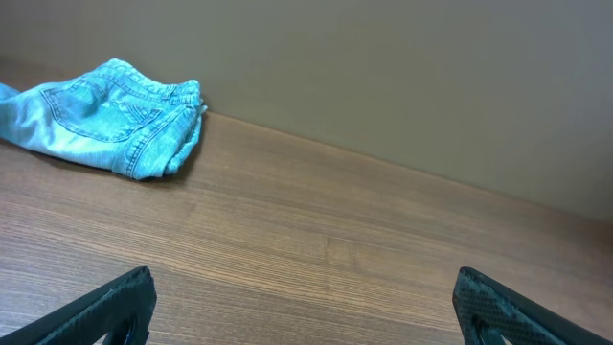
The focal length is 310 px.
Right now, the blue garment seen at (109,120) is 436 millimeters from the gripper tips.
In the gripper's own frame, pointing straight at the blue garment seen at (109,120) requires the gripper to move down.
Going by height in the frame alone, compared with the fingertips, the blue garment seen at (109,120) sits higher.
